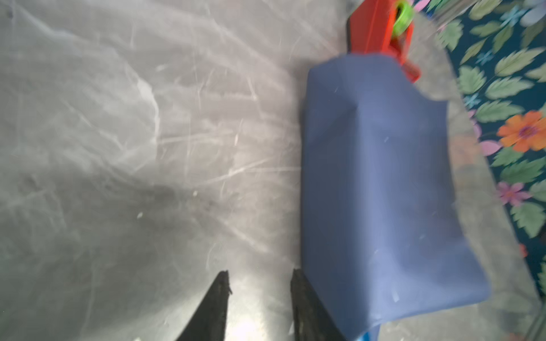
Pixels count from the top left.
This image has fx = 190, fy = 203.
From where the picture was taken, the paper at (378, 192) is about 0.13 m away.
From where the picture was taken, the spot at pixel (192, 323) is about 0.06 m away.
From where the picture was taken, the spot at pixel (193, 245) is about 0.15 m away.
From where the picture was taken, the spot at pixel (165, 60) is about 0.17 m away.
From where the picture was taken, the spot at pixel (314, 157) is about 0.19 m away.
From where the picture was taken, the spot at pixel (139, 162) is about 0.14 m away.
